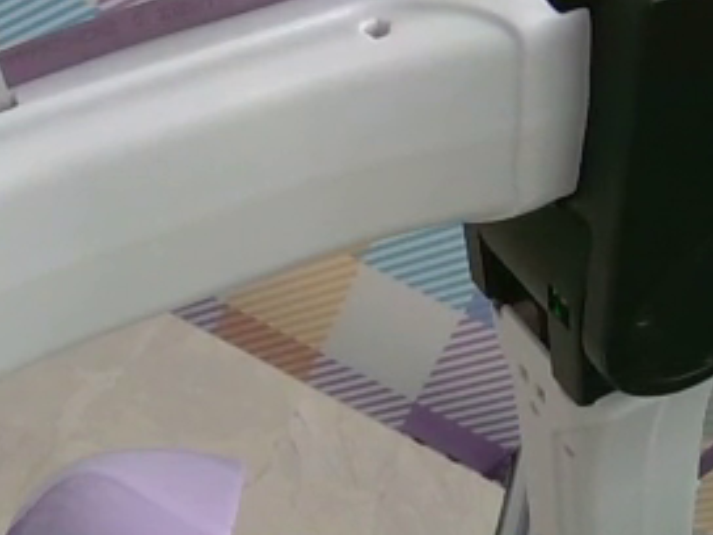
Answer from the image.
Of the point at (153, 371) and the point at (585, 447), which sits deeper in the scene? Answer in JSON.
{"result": "point at (153, 371)"}

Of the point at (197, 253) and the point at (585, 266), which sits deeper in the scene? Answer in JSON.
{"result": "point at (585, 266)"}

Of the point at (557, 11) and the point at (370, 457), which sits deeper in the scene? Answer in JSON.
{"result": "point at (370, 457)"}

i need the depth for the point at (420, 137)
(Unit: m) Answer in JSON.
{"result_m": 0.226}

